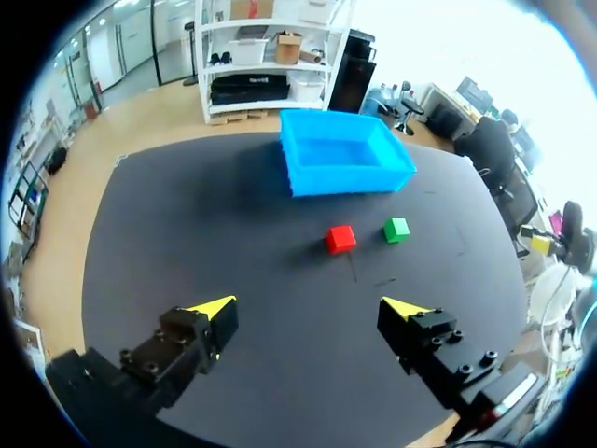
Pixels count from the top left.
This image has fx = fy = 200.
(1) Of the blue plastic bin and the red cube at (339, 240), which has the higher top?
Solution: the blue plastic bin
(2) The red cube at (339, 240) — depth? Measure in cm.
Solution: 26.3cm
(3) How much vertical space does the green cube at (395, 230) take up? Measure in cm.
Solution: 3.0cm
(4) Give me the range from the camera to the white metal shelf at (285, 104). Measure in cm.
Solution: 152.0cm
